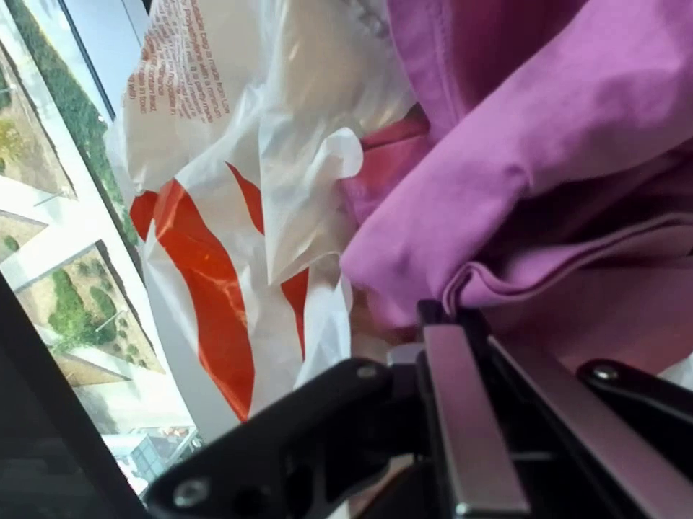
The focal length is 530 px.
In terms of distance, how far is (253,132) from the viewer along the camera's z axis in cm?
21.9

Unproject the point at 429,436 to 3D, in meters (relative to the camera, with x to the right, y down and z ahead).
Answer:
(0.015, 0.032, 0.095)

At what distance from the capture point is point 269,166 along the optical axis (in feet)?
0.649

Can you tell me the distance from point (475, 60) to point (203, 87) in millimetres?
164

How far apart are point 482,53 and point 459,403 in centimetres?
11.2

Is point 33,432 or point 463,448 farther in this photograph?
point 33,432

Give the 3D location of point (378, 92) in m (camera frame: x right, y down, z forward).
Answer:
(0.011, -0.059, 0.187)

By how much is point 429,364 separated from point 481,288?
33mm

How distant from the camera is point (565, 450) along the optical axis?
9.5 cm

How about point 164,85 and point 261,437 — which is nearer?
point 261,437

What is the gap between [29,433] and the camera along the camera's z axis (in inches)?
36.79

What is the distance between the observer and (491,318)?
15.3cm

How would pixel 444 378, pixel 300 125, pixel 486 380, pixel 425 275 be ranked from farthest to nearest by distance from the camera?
pixel 300 125 → pixel 425 275 → pixel 486 380 → pixel 444 378

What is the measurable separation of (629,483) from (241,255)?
0.566 ft

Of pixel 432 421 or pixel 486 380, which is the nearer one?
pixel 432 421

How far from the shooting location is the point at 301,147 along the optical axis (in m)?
0.194

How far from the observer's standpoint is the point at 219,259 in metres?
0.225

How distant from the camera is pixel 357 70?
0.185 m

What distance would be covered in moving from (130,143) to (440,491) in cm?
27.2

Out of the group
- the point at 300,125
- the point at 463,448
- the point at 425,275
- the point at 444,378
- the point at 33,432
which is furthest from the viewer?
the point at 33,432

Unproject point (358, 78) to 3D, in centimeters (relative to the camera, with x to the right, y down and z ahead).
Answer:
(0.4, -6.4, 18.6)

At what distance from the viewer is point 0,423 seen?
0.901 m

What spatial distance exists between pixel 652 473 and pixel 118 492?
46.92 inches
